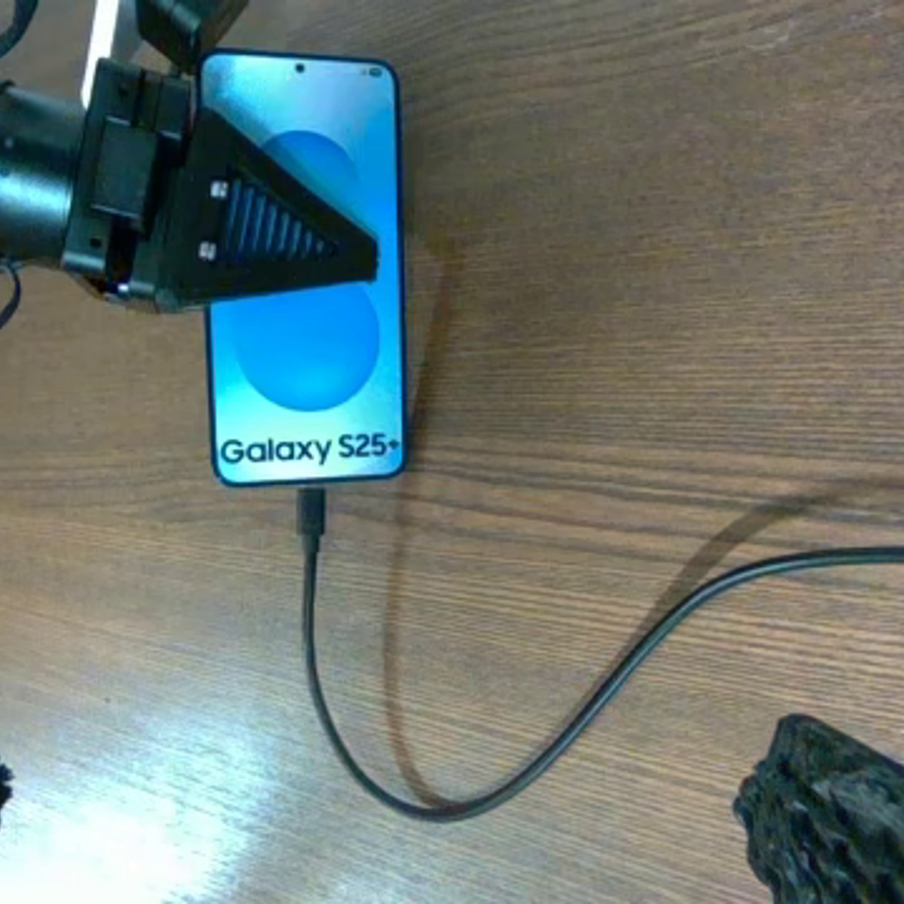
Q1. Tell me which way, left or right, the TCP should go for the phone.
A1. left

